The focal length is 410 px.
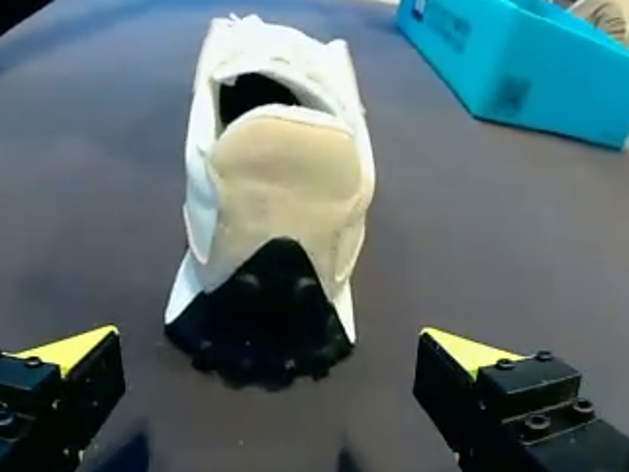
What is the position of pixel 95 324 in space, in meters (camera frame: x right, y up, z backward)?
(-0.109, -0.048, -0.185)

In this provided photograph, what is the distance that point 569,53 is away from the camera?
389 millimetres

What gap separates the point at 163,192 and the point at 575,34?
0.470 m

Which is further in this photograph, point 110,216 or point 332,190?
point 110,216

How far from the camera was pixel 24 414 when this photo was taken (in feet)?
0.200

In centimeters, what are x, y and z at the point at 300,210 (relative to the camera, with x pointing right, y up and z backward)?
(-0.4, 0.8, -13.4)

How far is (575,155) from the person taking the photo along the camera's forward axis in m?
0.441

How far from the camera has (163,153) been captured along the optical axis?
0.293 metres

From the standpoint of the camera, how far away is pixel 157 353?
0.185m

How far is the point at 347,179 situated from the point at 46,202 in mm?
213

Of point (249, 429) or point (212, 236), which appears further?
point (249, 429)

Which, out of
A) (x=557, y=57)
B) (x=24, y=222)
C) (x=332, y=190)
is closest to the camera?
(x=332, y=190)

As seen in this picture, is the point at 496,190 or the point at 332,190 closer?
the point at 332,190

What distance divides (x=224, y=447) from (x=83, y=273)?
0.123m

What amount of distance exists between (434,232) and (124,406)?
0.740 ft

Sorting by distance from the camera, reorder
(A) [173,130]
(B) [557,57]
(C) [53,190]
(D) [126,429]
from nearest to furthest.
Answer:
1. (D) [126,429]
2. (C) [53,190]
3. (A) [173,130]
4. (B) [557,57]

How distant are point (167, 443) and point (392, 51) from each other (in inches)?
22.66

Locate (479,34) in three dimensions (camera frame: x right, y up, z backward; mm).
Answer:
(204, 233, -425)

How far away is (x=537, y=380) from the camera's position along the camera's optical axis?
0.076 meters

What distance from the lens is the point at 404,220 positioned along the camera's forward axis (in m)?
0.290

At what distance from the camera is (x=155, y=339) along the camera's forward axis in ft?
0.621

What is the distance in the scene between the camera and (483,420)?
0.081m

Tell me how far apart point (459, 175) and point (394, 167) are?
0.064 meters
